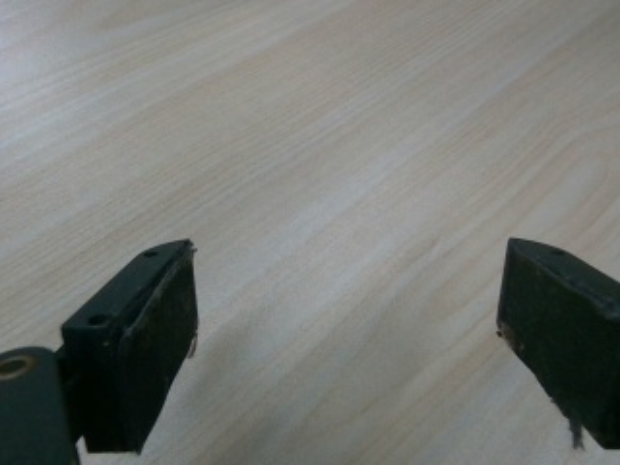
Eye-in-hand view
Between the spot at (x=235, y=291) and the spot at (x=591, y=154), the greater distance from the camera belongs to the spot at (x=591, y=154).
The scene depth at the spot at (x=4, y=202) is 13.9 centimetres.
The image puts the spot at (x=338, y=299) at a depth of 13.0 centimetres.
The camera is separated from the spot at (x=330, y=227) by 14.1 centimetres.
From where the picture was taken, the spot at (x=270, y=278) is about 13.1 centimetres away.
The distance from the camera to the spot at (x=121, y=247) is 13.4 centimetres.
